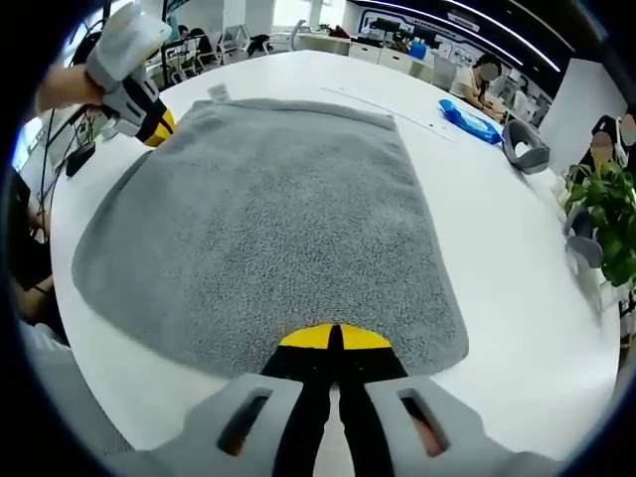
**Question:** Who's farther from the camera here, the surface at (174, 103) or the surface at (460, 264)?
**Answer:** The surface at (174, 103) is further.

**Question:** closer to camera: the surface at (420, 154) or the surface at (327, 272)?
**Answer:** The nearer one is the surface at (327, 272).

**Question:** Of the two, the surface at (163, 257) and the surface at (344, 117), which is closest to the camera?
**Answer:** I'd say the surface at (163, 257).

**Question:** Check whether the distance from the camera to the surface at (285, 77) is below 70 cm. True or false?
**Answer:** True.

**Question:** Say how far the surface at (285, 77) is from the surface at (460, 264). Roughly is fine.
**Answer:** Around 52 cm.

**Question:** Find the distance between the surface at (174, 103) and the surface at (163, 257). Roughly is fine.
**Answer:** 40 cm or so.

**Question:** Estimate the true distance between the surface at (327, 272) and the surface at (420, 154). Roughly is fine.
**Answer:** Just about 22 cm.

